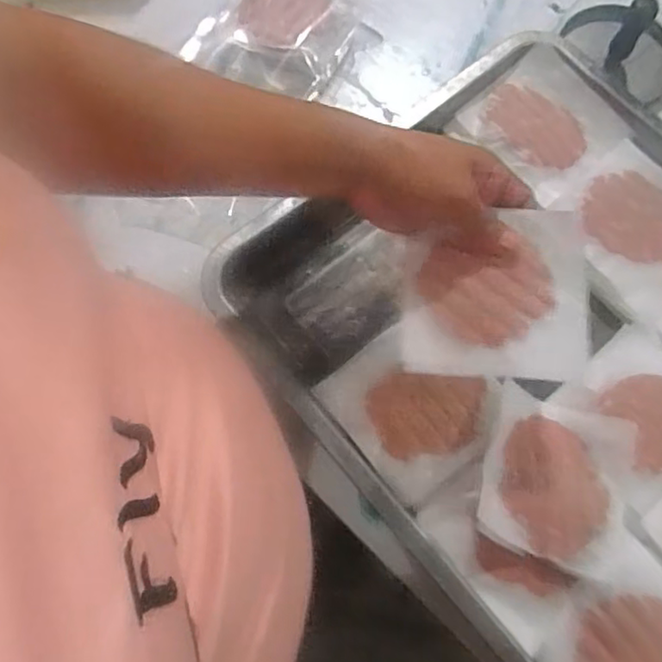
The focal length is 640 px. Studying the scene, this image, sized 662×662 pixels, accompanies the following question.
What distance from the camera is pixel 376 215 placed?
0.418 metres

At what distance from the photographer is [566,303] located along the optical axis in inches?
16.20

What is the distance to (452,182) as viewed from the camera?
15.00 inches

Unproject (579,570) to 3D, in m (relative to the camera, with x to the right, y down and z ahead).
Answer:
(0.164, 0.158, 0.422)

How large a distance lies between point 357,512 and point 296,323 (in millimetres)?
152

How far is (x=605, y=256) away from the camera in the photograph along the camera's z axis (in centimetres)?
51.0

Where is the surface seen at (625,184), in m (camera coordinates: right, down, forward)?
(0.245, -0.122, 0.532)

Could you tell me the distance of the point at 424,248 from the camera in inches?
16.63

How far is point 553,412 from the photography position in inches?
18.82

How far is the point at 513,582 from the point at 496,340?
0.168 metres

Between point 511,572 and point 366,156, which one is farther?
point 511,572

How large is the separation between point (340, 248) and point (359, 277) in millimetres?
32

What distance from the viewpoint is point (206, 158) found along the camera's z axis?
1.208 feet

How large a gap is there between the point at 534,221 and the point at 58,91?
0.949 feet

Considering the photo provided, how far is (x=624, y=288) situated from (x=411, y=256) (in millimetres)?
198

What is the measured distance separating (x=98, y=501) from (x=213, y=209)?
41.7 centimetres

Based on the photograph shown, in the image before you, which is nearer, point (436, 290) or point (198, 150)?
point (198, 150)

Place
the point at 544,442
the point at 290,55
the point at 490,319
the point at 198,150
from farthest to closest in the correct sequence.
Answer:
1. the point at 290,55
2. the point at 544,442
3. the point at 490,319
4. the point at 198,150

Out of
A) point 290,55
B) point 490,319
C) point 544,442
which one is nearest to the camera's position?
point 490,319

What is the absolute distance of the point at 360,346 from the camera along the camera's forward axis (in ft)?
1.646

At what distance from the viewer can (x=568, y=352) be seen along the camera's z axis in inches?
15.77

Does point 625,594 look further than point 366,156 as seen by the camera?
Yes

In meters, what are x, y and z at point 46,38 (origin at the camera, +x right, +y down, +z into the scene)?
(-0.135, -0.139, 0.304)
